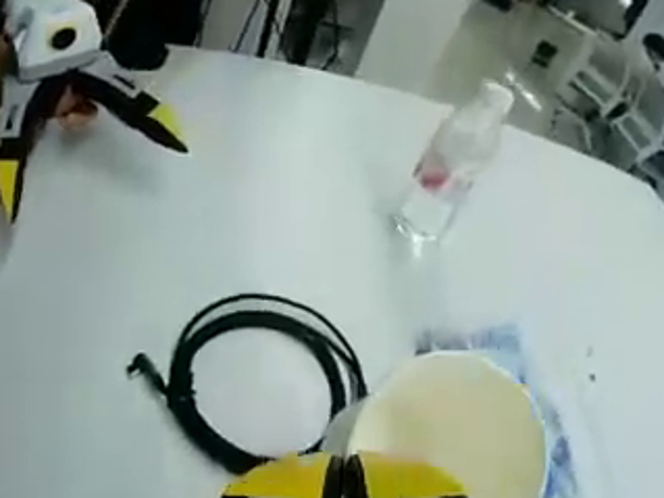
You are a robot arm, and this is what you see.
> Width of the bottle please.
5.0 centimeters
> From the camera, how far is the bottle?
36.0 centimeters
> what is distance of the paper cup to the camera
13.0 centimeters
